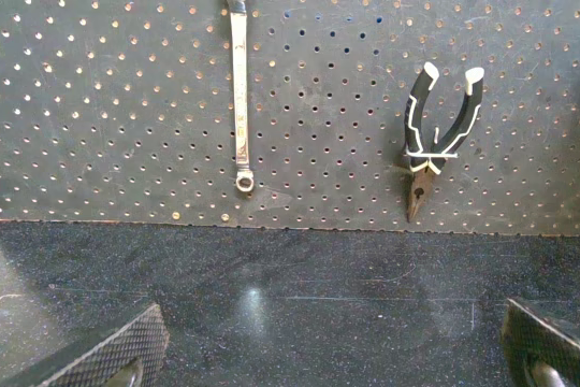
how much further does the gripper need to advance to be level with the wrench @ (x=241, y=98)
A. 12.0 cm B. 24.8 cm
B. 24.8 cm
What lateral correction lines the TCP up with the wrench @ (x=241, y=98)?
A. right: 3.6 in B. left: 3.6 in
B. left: 3.6 in
